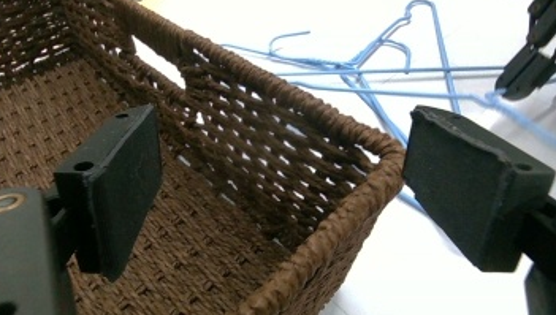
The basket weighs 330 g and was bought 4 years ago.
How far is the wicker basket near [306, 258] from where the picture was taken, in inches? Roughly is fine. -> That's 4 inches.
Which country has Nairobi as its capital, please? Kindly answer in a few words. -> Kenya
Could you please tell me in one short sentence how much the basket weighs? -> The basket weighs 330 g.
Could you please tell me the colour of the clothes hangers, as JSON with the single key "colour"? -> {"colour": "light blue"}
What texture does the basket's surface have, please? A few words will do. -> A woven texture
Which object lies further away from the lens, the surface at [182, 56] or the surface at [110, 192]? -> Farther: the surface at [182, 56]
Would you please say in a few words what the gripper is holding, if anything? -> Nothing, its jaws are open
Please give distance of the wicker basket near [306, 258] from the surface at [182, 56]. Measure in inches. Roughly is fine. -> Just about 6 inches.
